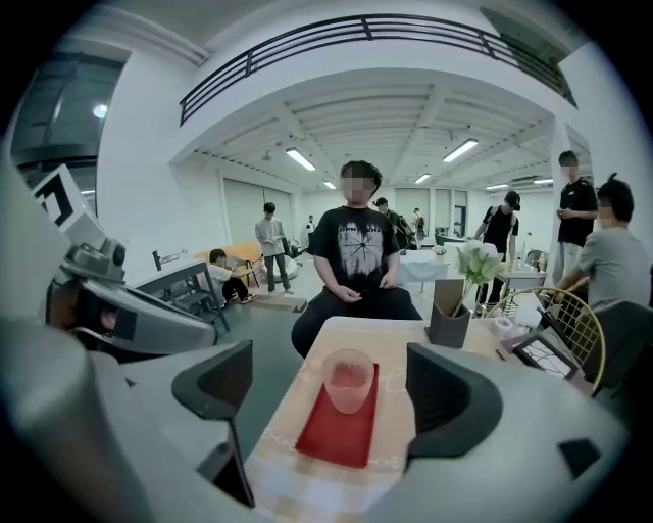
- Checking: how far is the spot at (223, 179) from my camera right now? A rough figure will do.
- 255 cm
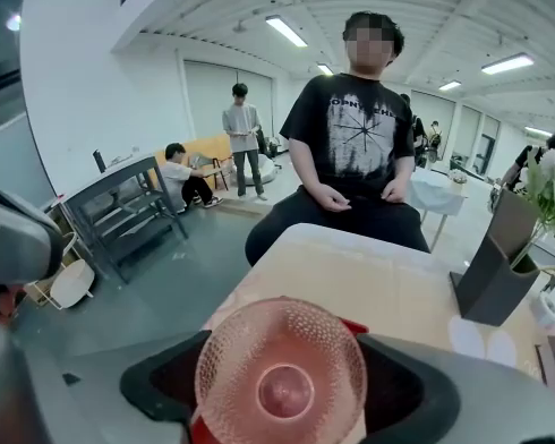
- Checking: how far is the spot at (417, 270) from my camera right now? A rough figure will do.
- 21 cm
